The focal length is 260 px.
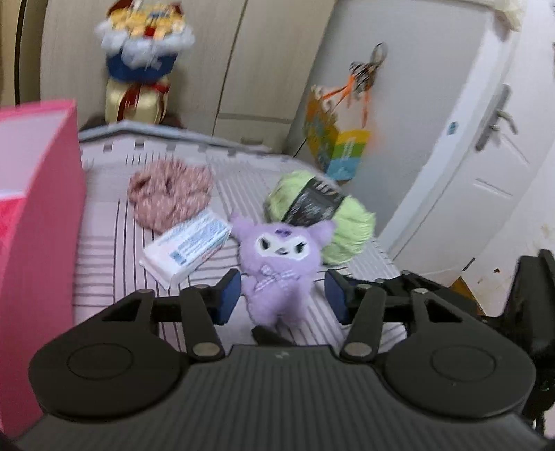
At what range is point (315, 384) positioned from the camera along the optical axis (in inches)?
1.83

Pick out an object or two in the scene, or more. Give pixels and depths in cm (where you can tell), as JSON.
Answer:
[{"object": "purple plush toy", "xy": [279, 264], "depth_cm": 22.7}, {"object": "pink box", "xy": [38, 222]}, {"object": "colourful paper bag", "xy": [333, 139], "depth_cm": 68.5}, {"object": "flower bouquet", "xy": [142, 66], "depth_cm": 49.5}, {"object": "white door", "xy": [479, 156], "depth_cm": 59.9}, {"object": "green yarn ball", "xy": [323, 215], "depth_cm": 26.4}]

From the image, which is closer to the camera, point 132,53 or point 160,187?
point 160,187

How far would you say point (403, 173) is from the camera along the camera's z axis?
2.061 feet

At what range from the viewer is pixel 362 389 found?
4.4 centimetres

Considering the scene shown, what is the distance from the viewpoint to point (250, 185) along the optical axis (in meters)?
0.369

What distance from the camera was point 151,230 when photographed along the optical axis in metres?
0.249

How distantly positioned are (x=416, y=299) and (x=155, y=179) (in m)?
0.259

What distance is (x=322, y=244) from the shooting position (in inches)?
9.95

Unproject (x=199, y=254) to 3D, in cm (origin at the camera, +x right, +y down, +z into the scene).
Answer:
(-7.3, 3.7, 22.5)

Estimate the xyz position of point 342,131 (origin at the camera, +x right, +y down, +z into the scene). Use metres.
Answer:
(0.165, -0.220, 0.654)

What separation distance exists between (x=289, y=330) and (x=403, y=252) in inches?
29.01

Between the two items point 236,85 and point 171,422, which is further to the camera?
point 236,85

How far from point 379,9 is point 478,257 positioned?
4.512 feet

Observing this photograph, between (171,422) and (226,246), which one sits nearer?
(171,422)

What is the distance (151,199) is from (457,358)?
26.6 centimetres

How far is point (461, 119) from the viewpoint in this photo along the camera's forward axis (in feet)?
1.624

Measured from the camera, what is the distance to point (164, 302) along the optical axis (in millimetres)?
90
